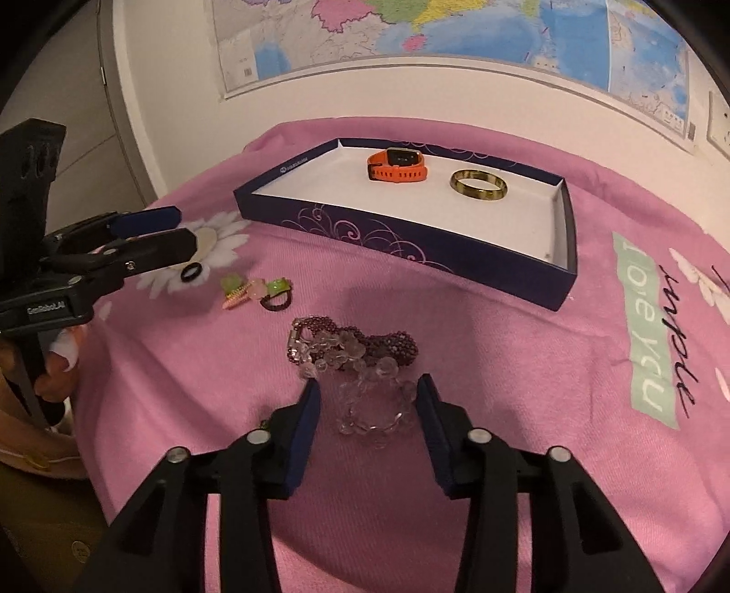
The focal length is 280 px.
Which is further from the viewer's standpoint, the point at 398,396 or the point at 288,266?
the point at 288,266

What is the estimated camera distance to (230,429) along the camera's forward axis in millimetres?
119

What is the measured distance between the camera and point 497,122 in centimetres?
29.2

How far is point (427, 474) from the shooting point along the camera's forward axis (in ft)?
0.33

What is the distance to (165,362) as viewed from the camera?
5.83 inches

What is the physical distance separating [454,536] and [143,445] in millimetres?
166

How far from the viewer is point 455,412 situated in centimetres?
8.9

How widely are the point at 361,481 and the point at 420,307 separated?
0.326 ft

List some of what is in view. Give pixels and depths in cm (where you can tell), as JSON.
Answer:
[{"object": "clear bead bracelet", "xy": [372, 413]}, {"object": "orange watch", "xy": [398, 164]}, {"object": "dark blue box lid", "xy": [411, 256], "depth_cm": 18.4}, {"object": "mottled bangle", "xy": [479, 184]}, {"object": "black ring", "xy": [190, 273]}, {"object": "purple bead bracelet", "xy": [361, 345]}]

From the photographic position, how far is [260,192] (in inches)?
10.44

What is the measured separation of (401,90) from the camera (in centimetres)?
32.8

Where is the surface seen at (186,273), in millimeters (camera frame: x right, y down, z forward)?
(-157, -36, 207)

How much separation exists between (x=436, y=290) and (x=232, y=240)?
0.620 feet

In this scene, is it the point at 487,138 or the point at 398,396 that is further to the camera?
the point at 487,138

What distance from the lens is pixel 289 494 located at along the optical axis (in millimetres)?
63

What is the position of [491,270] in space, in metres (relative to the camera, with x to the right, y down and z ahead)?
(0.075, -0.027, 0.155)

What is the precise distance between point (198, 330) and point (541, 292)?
22.0 cm

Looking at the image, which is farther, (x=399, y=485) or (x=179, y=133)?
(x=179, y=133)
